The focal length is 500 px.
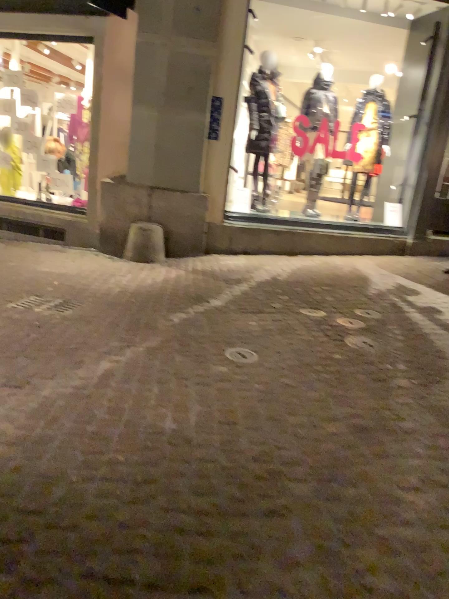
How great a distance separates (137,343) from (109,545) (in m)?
1.75

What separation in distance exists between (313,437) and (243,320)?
1627 mm

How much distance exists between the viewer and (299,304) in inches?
166

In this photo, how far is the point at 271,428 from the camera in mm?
2234

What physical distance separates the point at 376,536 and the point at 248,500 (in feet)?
1.41

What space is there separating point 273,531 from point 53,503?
73cm

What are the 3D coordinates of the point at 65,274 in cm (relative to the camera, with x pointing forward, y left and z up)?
(475, 151, 18)

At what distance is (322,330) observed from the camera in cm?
362

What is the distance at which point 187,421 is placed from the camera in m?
2.25

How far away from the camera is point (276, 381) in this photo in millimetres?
2734

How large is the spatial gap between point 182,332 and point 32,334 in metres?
0.97

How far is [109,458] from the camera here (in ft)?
6.27

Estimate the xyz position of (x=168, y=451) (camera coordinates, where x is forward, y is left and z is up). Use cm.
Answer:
(199, 22, -64)

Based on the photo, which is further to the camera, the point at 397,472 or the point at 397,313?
the point at 397,313

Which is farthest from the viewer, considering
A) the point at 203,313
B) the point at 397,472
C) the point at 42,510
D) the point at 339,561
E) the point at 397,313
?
the point at 397,313

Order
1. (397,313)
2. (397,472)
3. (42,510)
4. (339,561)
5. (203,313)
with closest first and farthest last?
(339,561) → (42,510) → (397,472) → (203,313) → (397,313)

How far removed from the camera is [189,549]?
148cm

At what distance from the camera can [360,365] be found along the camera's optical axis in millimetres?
3031

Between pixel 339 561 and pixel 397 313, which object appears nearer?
pixel 339 561

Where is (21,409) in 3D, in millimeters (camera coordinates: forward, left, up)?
(2244, 916, -526)

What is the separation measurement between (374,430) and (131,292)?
2589 millimetres

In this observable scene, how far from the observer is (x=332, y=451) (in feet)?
6.82
